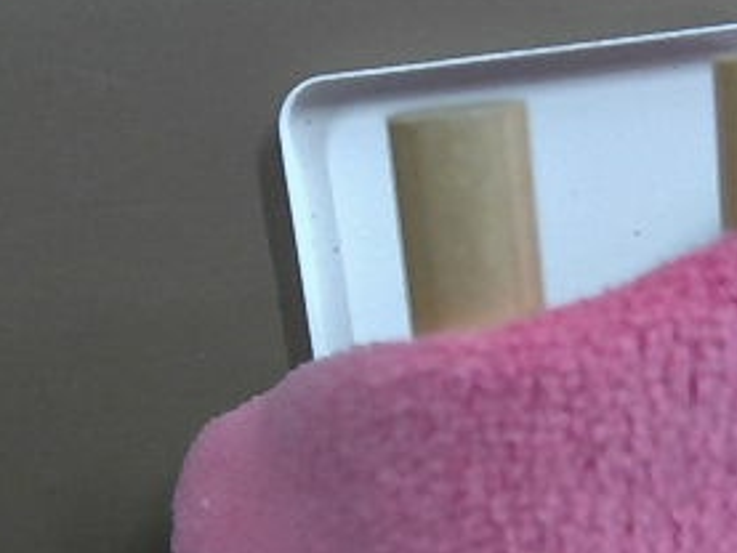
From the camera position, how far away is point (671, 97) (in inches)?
10.17

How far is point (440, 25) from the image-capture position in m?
0.260

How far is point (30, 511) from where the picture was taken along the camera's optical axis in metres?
0.283

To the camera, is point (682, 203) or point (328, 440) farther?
point (682, 203)

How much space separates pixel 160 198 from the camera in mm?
269

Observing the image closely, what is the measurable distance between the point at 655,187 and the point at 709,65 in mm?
27

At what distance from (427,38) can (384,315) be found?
0.059 m

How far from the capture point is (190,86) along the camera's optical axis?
0.868 ft

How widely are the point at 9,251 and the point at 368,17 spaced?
92 mm

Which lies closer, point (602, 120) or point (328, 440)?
point (328, 440)

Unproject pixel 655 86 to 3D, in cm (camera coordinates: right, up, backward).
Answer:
(6.0, 4.0, -25.8)

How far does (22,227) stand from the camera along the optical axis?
0.272 meters

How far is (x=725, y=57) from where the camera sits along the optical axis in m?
0.253

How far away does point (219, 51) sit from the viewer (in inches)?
10.36

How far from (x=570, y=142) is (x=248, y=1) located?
0.073 m

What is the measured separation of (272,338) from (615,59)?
94mm

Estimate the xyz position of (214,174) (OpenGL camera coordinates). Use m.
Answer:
(-0.033, 0.022, -0.268)

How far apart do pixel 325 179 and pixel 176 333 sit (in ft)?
0.156

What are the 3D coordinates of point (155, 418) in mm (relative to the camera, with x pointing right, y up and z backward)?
(-47, -32, -278)

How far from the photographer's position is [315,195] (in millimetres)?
266
